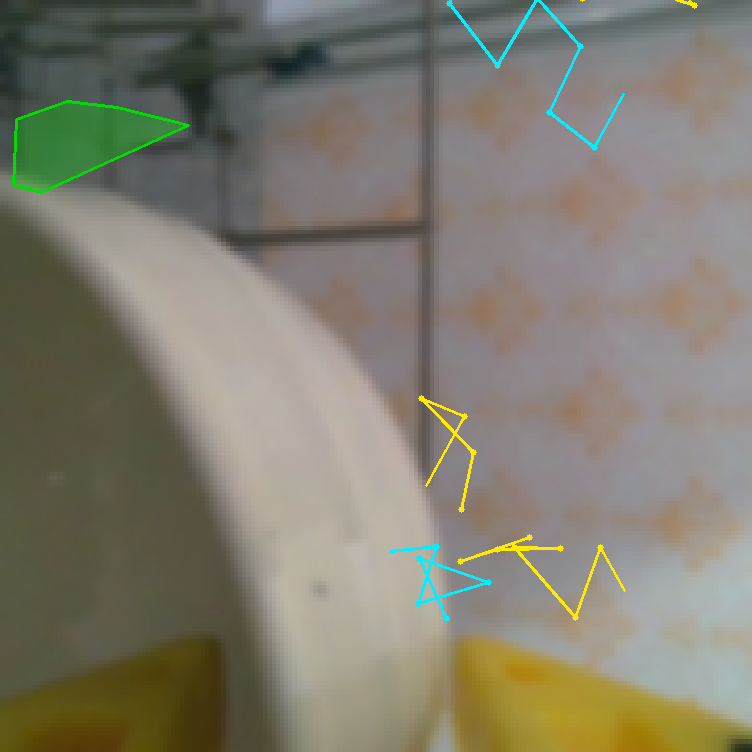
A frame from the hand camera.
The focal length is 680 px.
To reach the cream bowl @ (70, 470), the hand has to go left.
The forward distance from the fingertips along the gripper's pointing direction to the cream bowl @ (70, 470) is 6.1 centimetres.
